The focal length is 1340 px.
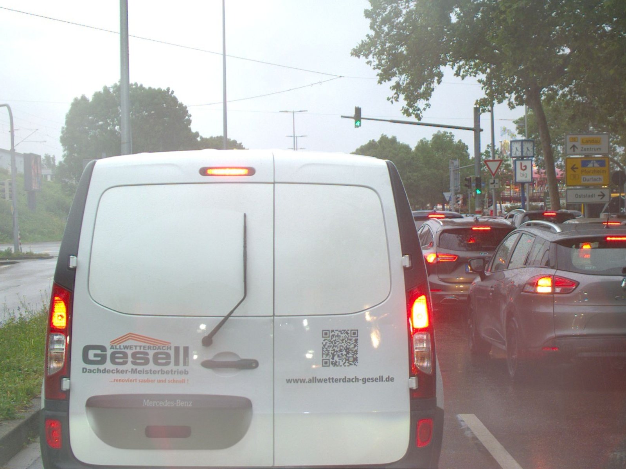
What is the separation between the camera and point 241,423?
5.47m

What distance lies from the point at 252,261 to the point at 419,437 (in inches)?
39.0

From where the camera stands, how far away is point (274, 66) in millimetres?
5506

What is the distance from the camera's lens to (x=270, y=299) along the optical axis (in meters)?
5.49

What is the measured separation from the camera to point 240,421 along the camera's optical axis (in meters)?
5.48

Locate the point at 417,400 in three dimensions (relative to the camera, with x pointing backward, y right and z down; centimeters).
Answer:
(-551, 43, 68)

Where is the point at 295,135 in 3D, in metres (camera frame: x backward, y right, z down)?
(-5.56, -0.07, -0.41)

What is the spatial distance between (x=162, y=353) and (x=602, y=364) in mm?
6921

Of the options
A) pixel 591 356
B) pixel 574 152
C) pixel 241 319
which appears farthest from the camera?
pixel 574 152

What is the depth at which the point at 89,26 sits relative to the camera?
547 cm

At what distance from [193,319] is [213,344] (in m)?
0.13

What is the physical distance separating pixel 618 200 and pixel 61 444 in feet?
130

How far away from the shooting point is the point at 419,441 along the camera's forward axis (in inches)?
215

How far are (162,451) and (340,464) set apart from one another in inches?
28.8

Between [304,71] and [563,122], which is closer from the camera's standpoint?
[304,71]

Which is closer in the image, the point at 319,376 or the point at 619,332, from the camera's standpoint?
the point at 319,376

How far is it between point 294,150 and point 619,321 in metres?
6.42

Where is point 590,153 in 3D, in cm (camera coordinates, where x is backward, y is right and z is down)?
(-4343, 898, -263)

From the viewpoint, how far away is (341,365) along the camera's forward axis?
5.49 m

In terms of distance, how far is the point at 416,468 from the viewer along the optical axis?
550 centimetres

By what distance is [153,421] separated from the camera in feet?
17.9

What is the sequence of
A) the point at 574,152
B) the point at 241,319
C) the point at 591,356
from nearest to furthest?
1. the point at 241,319
2. the point at 591,356
3. the point at 574,152
